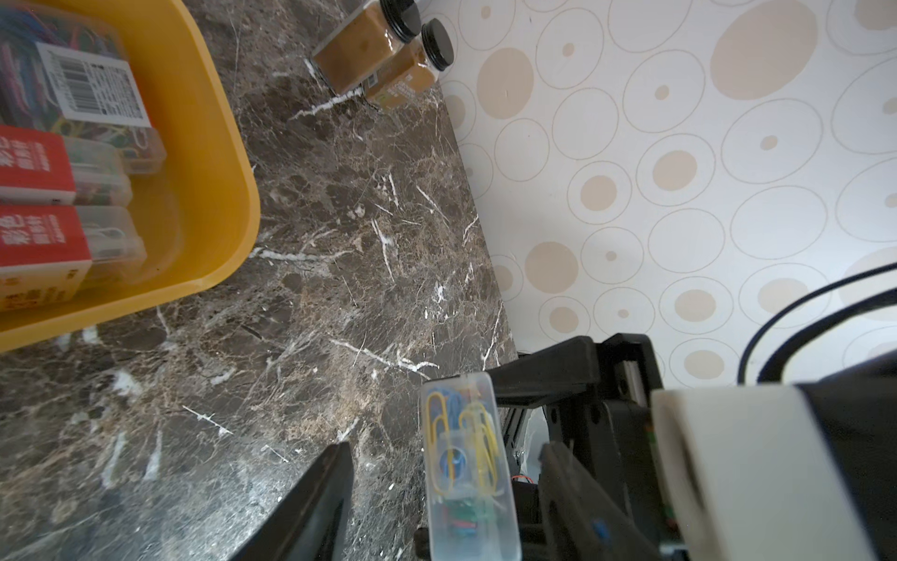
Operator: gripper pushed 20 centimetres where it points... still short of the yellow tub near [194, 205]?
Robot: No
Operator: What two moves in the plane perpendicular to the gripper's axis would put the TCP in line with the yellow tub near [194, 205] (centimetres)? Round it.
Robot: In the gripper's frame, pointing the fingers straight at the yellow tub near [194, 205] calls for a shift of 15 centimetres to the left and 4 centimetres up.
